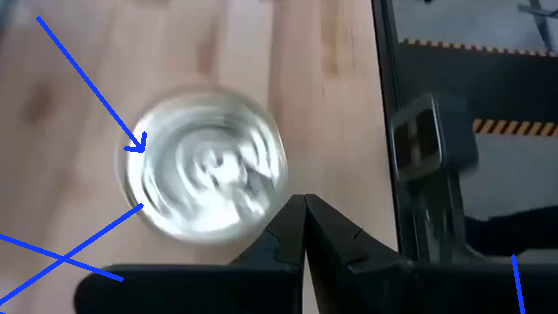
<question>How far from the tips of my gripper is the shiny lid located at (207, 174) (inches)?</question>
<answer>3.1 inches</answer>
